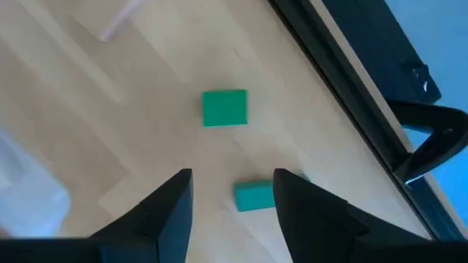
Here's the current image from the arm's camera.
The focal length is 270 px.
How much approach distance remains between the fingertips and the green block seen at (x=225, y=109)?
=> about 5.0 inches
